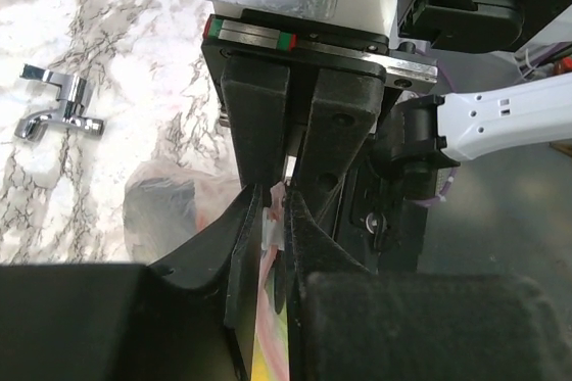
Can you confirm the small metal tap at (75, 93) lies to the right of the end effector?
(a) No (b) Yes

a

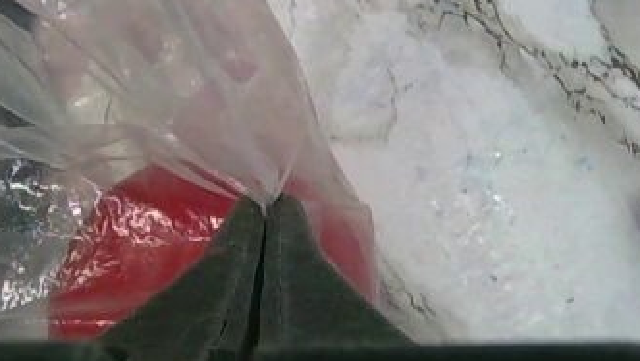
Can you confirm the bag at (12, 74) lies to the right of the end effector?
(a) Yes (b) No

b

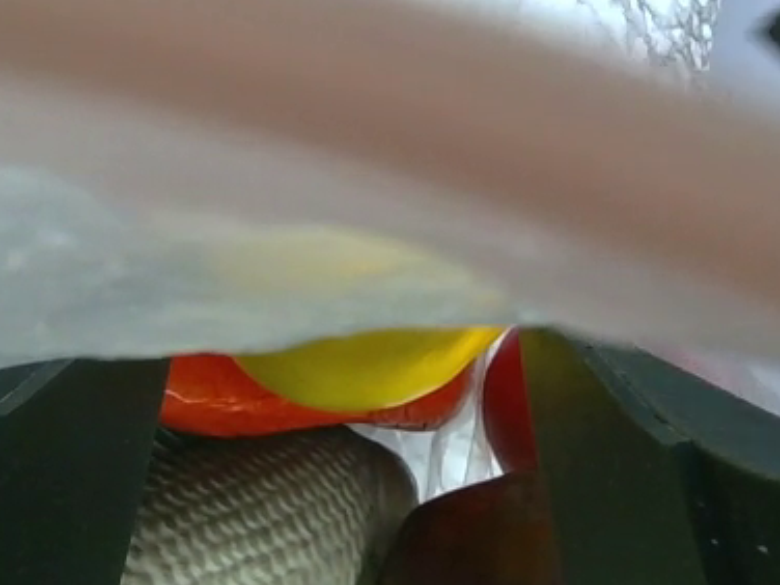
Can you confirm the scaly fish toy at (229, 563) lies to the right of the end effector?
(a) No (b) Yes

a

